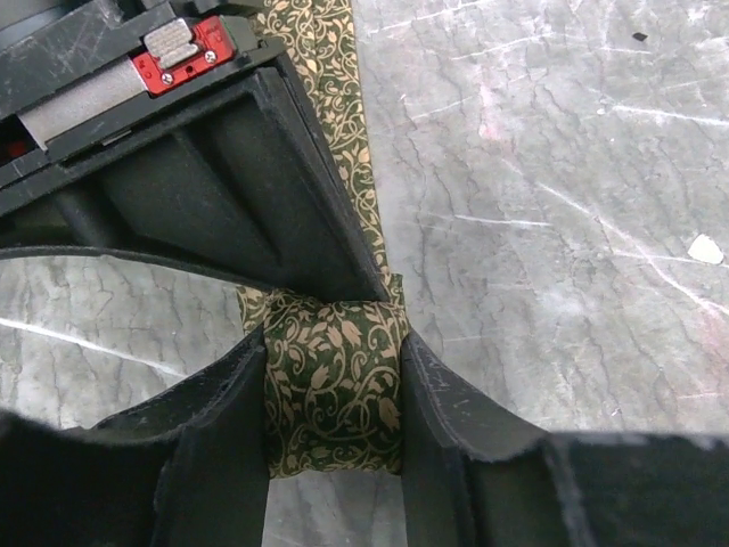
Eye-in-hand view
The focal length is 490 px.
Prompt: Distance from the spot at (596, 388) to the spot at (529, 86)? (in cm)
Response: Straight line: 11.0 centimeters.

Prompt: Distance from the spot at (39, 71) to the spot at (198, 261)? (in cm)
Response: Straight line: 5.8 centimeters.

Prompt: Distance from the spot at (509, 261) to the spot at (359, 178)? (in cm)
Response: Straight line: 6.0 centimeters.

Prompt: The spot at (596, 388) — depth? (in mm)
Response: I'd estimate 152 millimeters.

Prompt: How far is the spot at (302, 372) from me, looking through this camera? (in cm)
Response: The depth is 11.6 centimeters.

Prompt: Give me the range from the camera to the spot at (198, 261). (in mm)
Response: Approximately 138 millimeters.

